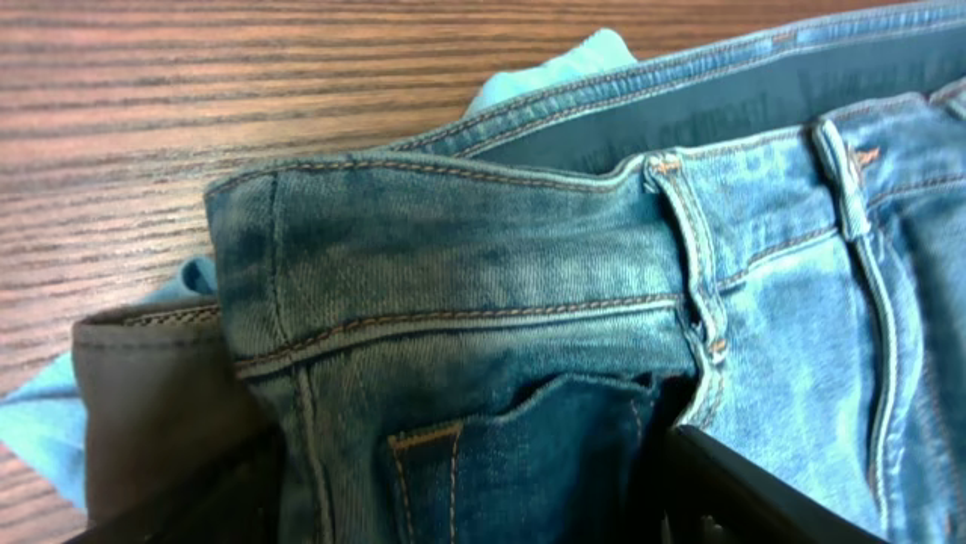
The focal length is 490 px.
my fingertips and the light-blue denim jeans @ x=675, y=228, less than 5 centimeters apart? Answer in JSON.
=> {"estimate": false}
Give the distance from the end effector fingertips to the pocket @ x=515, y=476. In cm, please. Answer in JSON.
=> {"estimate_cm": 1}
